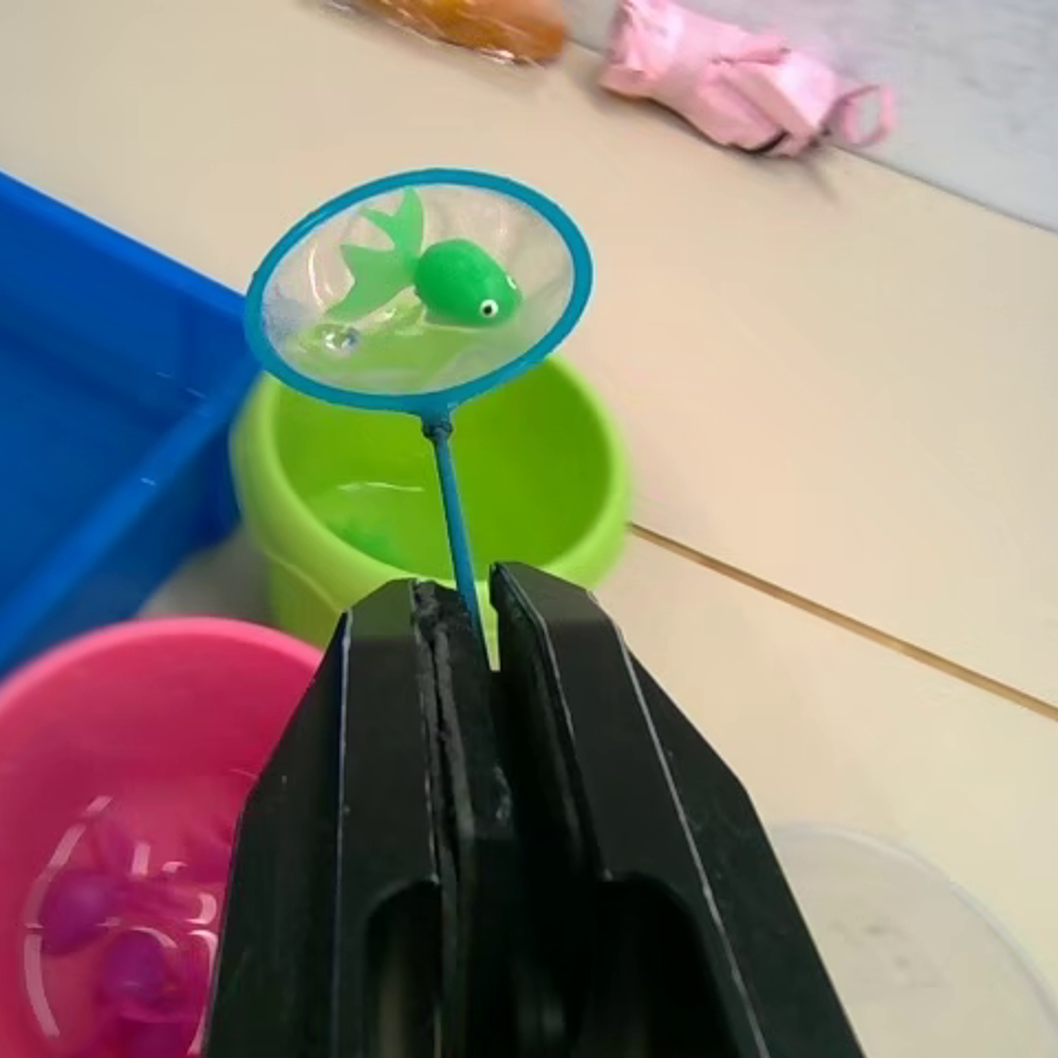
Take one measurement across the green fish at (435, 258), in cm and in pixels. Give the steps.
True span ≈ 3.4 cm
Opposite edges: (343, 254), (495, 261)
Span in pixels = √((495 - 343)² + (261 - 254)²) = 152 px
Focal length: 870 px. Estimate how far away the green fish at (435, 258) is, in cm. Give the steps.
Depth = focal length × true span / span in pixels = 870 × 3.4 / 152 = 19.5 cm
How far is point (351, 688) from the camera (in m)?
0.07
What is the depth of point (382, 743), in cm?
6.2
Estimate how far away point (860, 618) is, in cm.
34.4
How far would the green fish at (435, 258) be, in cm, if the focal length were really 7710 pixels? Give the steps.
Depth = focal length × true span / span in pixels = 7710 × 3.4 / 152 = 172.5 cm
